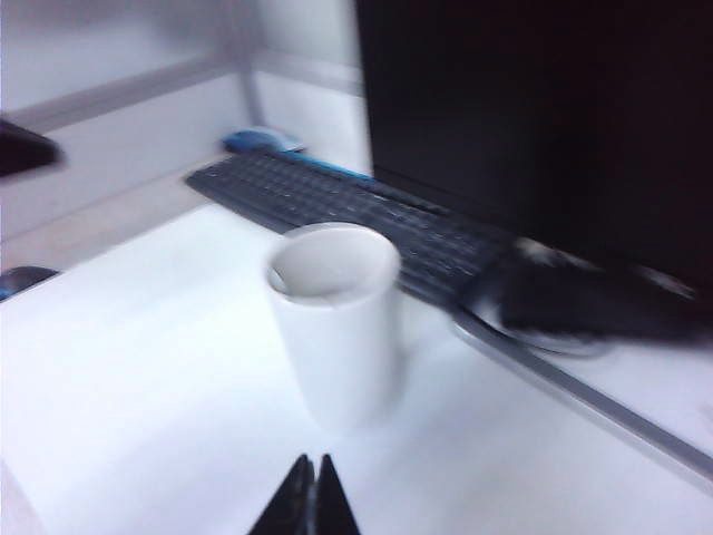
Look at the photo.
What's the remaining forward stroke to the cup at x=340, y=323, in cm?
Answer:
Roughly 16.1 cm ahead of the tips.
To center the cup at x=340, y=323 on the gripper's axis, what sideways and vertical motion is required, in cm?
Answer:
Shift 0.7 cm left and 9.3 cm down.
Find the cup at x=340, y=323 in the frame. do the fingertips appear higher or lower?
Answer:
The fingertips are lower in the frame.
